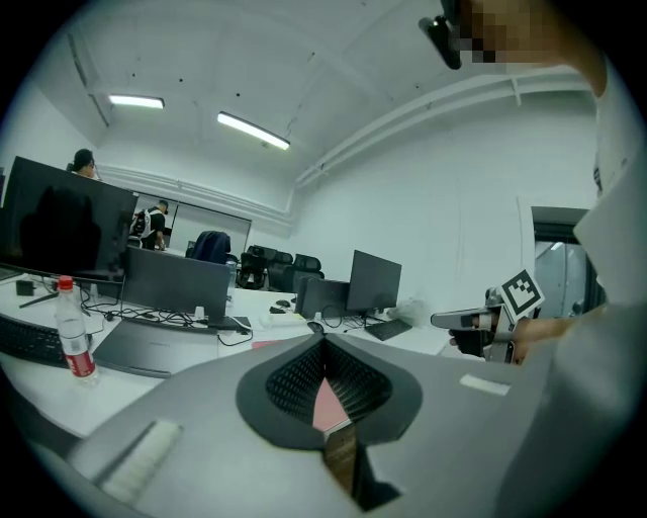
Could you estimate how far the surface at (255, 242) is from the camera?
3.51 m
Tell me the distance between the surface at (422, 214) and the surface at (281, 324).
1.54 m
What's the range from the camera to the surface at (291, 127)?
2.24 m
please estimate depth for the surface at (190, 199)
2.57 m
